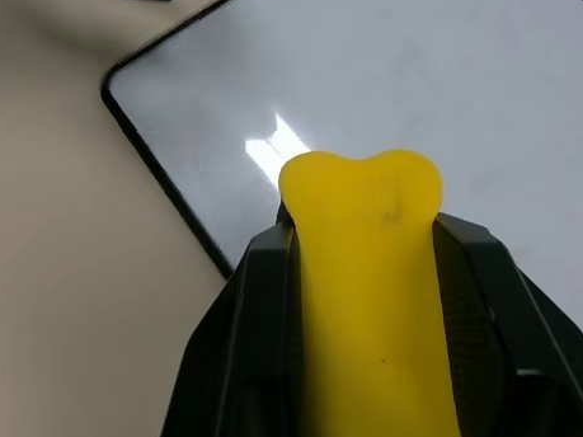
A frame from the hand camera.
Measure how far the surface at [337, 305] and the surface at [508, 268] are from each other. Measure in inches.
1.2
Measure how far the surface at [436, 266] and the surface at [334, 393] are from each other. Measure in inches.
1.2
Measure how far the surface at [410, 122] and the surface at [480, 334] are from each other. Measure in inches.
4.7
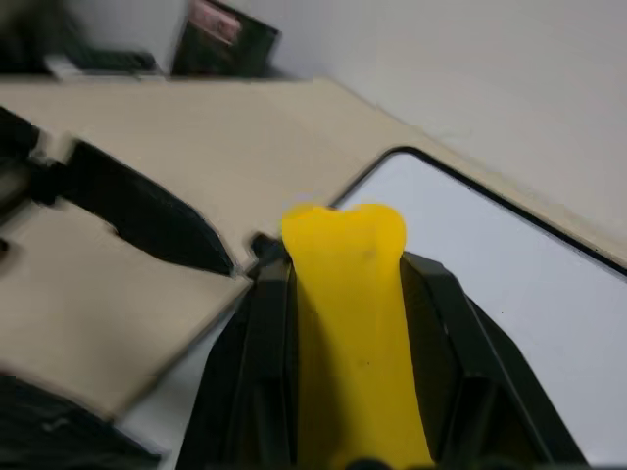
Measure how far the surface at [378, 401] and the surface at [404, 350] are from each other. Measure in inches.
0.5
Measure how far the surface at [293, 240] and the surface at [541, 394] are from each other. Measure in inches.
2.4
Measure how far the surface at [117, 164] and the surface at [385, 367] are from each other. Measure in inches.
4.6
